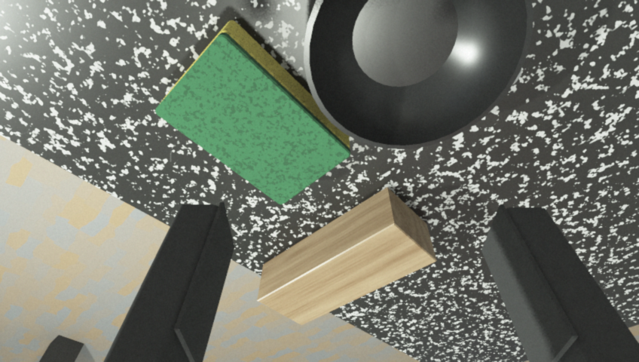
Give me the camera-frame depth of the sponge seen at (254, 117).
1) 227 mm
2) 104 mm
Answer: 1)
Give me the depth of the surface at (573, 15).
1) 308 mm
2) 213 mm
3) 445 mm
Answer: 2)
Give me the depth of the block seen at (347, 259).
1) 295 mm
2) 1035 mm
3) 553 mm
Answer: 1)
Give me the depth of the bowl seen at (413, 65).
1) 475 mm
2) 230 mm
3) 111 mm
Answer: 2)
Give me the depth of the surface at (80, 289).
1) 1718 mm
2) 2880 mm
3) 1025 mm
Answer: 1)
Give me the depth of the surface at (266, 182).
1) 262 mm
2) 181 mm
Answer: 1)
